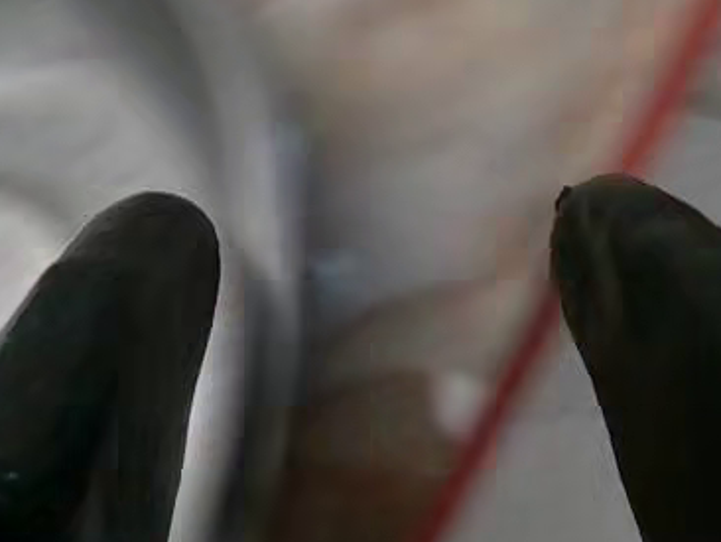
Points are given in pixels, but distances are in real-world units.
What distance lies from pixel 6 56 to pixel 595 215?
0.446 ft

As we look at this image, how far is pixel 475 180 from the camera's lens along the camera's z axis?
0.132 meters

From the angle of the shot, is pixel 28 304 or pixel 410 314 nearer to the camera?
pixel 28 304

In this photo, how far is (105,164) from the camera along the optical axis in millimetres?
156

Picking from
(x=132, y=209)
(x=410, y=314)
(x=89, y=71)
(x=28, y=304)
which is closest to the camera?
(x=28, y=304)

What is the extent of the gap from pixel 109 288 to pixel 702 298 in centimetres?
5.1

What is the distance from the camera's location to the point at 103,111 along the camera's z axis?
0.517ft

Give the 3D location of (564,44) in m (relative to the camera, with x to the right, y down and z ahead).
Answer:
(0.035, -0.039, 0.138)

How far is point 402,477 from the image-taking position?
106 millimetres

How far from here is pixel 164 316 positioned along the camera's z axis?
75mm

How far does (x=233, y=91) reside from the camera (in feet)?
0.414

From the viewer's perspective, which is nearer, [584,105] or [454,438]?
[454,438]

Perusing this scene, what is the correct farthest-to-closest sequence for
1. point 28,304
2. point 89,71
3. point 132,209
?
point 89,71 > point 132,209 > point 28,304

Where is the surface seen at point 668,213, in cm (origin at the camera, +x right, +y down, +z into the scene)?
(3.1, -0.6, 7.9)

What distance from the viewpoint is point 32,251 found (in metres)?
0.165

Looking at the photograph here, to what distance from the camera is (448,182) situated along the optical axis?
133mm

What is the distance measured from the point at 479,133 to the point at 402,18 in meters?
0.031

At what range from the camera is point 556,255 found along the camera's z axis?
0.098 metres

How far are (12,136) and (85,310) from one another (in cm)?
11.9

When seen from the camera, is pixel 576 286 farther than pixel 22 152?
No

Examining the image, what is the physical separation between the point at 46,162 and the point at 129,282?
0.347 ft

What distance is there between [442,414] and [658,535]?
4.1 cm

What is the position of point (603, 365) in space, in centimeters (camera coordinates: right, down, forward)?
(2.6, 1.0, 8.5)
